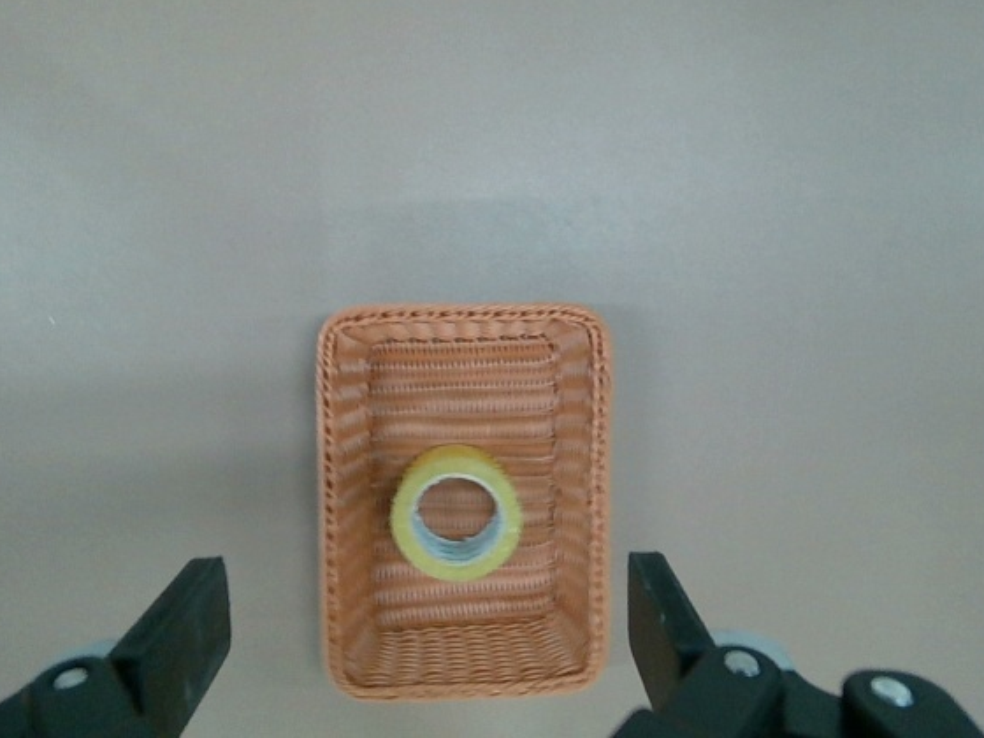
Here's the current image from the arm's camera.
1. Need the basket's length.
I'd guess 33.6 cm.
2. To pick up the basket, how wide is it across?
The basket: about 24.0 cm.
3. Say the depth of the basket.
About 61.7 cm from the camera.
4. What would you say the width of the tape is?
Approximately 11.1 cm.
